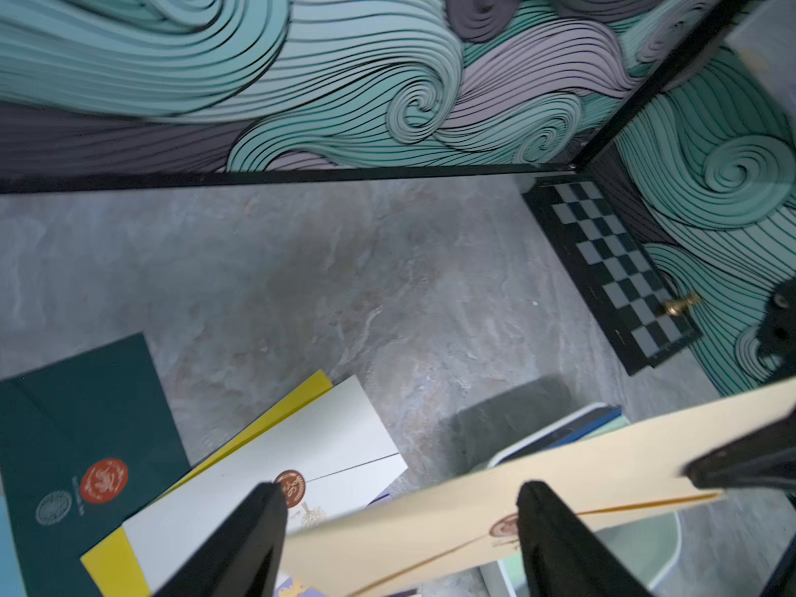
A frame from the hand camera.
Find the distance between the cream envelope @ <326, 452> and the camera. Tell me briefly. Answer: 33.5 cm or so.
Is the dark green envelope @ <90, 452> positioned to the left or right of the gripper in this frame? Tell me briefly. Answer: Left, that's it.
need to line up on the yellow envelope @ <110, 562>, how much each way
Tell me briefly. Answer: Shift it 22.2 cm to the left and 19.2 cm down.
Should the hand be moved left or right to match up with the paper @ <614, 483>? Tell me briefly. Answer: Hmm, right.
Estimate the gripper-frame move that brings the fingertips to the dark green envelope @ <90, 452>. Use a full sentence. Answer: The gripper should go 25.7 cm to the left, 14.0 cm down and 13.3 cm forward.
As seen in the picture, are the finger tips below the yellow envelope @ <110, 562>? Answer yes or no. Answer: No.
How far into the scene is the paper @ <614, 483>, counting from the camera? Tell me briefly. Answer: Roughly 15.7 cm from the viewpoint.
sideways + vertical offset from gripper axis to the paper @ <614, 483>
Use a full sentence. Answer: It's 10.0 cm to the right and 5.4 cm down in the gripper's frame.
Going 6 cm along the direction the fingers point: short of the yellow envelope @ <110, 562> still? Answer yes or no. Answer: yes
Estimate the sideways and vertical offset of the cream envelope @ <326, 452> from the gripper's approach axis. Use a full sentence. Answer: It's 7.5 cm to the left and 18.8 cm down in the gripper's frame.
